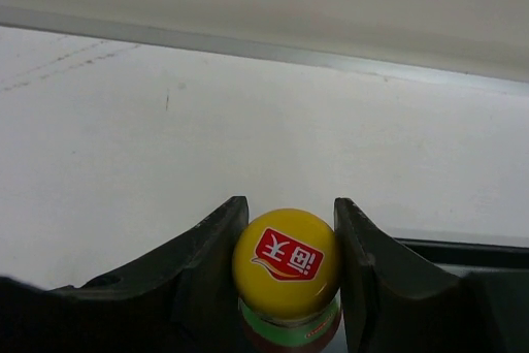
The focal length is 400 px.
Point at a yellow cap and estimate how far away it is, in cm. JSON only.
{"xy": [286, 257], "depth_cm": 11.6}
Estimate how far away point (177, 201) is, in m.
0.36
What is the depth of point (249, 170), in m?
0.38
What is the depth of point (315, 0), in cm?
40.1
